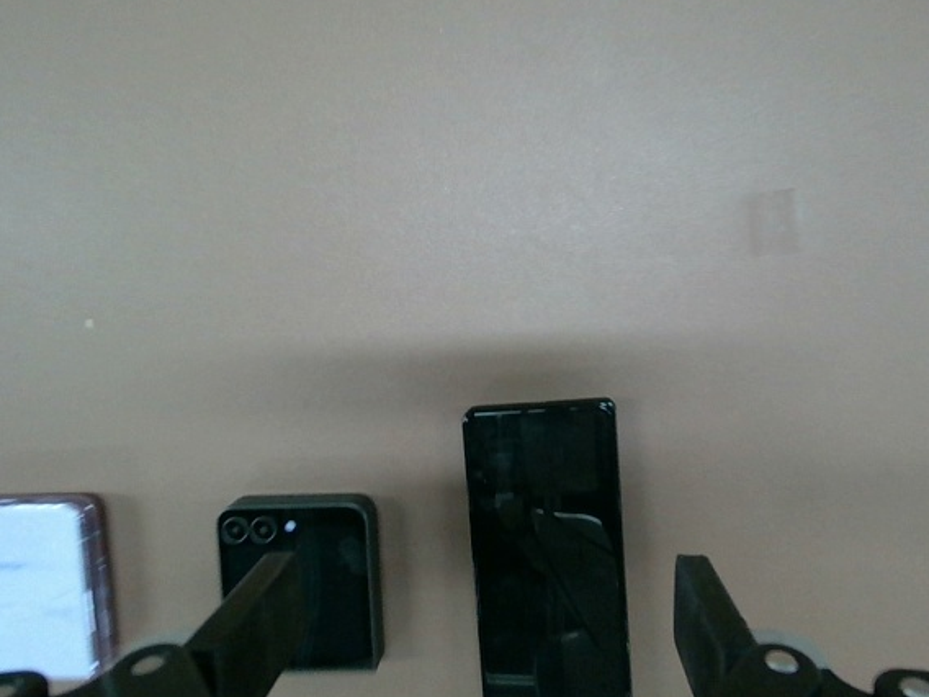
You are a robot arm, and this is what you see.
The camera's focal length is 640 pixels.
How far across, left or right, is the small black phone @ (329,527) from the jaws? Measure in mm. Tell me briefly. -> 83 mm to the left, more or less.
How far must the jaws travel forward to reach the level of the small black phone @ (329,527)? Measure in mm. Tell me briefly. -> 128 mm in the pointing direction.
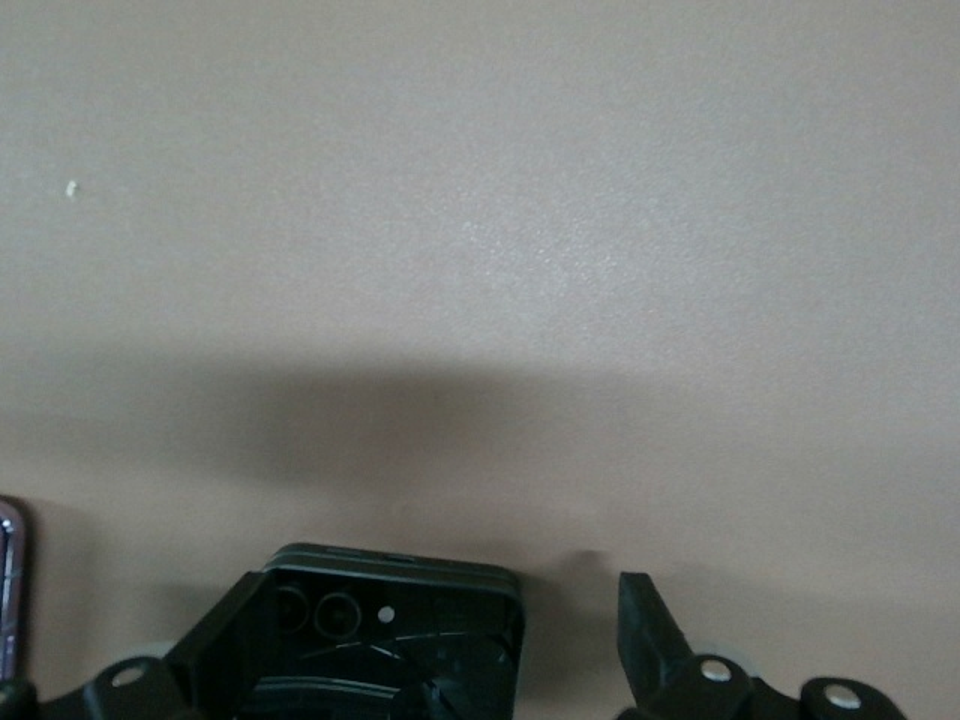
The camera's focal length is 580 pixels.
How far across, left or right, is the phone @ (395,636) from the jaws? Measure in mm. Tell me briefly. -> 12 mm to the left, more or less.
